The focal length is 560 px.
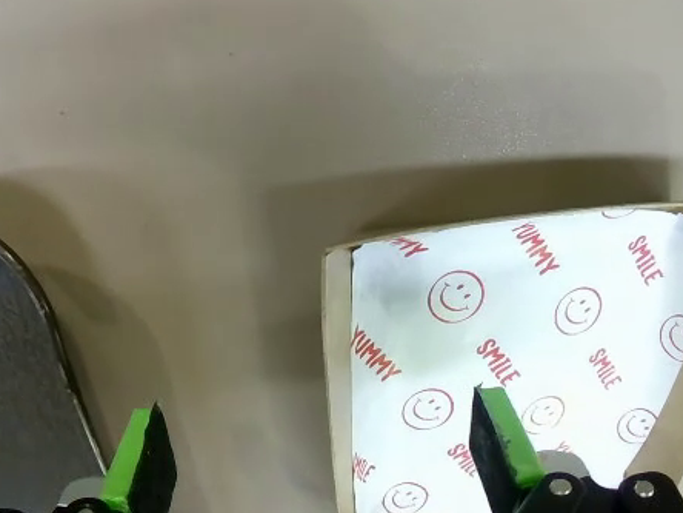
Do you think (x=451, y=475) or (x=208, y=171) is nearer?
(x=208, y=171)

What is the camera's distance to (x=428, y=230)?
16.0 centimetres

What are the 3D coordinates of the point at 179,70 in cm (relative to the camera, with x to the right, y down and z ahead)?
(-4.5, -5.1, 14.3)

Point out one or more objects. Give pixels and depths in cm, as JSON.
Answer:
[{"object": "carton", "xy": [525, 333], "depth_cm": 18.3}]

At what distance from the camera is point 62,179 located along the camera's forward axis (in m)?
0.151

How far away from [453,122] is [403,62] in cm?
2.3

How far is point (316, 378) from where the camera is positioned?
7.27 inches

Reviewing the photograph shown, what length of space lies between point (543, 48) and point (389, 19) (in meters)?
0.048

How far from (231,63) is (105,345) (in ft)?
0.327

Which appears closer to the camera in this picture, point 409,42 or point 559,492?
point 559,492

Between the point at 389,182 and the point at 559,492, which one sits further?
the point at 389,182

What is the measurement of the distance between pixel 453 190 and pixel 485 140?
1.8 centimetres

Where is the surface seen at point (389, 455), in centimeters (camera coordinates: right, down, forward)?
(1.8, 7.3, 19.7)

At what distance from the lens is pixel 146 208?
0.157 m

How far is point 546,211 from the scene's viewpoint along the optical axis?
0.561 feet

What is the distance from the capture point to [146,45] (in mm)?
140

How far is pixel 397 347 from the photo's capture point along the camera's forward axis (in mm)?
180

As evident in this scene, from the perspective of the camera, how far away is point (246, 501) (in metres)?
0.204
